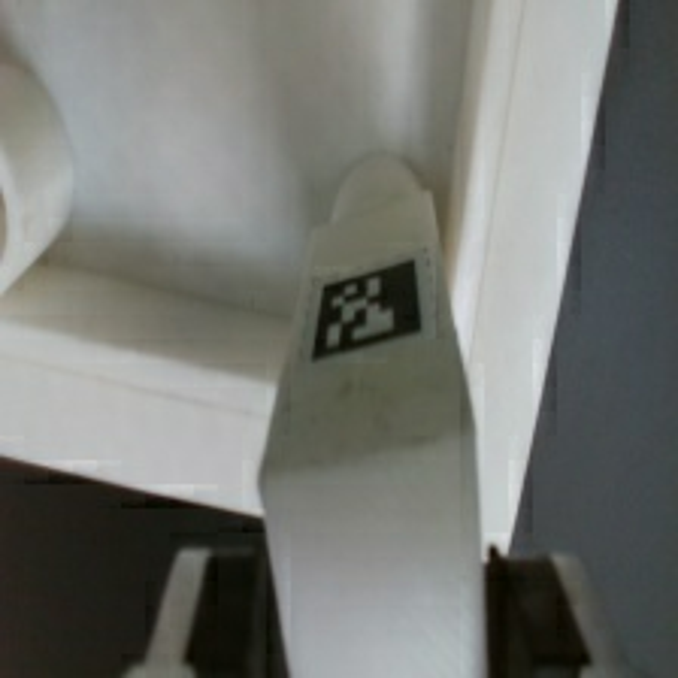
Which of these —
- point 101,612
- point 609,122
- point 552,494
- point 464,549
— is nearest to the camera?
point 464,549

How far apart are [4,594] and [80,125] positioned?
0.422 ft

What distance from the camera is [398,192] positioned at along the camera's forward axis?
13.4cm

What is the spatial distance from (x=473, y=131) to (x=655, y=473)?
11.0 cm

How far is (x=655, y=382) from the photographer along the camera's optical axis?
6.37 inches

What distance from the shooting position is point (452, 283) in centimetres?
12.9

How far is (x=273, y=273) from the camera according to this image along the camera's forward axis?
159 millimetres

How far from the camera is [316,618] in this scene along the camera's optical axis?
0.07 metres

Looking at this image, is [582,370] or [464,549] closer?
[464,549]

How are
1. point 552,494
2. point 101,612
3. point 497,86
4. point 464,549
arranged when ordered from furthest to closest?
point 101,612
point 552,494
point 497,86
point 464,549

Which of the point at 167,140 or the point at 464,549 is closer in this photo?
the point at 464,549

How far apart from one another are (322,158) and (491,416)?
0.07 m

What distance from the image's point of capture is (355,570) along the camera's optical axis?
2.86 inches

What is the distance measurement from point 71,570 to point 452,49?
0.610 ft

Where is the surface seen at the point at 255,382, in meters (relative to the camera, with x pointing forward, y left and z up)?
(0.145, 0.027, -0.008)

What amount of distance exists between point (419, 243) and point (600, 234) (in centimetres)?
7.7

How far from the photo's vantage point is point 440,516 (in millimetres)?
69

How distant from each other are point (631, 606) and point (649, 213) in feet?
0.29

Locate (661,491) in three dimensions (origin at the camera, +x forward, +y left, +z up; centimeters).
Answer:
(17.2, -11.4, -3.2)

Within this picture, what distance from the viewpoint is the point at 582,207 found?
0.15 meters

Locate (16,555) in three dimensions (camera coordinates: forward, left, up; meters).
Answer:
(0.198, 0.136, -0.052)

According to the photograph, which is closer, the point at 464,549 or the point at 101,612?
the point at 464,549

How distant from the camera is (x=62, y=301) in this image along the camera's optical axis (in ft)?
0.50
